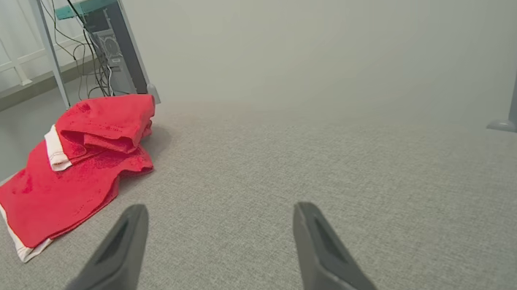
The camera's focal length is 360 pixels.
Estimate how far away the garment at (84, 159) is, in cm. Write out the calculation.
Actual size ~ 19.0 cm
Edges: (5, 220), (155, 105)
Size in pixels = sqrt((155 - 5)**2 + (220 - 105)**2) = 189 px
Distance from the camera = focal length * actual size / size in pixels = 360 * 19.0 / 189 = 36.2 cm
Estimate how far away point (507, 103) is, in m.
0.53
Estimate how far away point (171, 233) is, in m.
0.28
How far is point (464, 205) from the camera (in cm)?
23.0
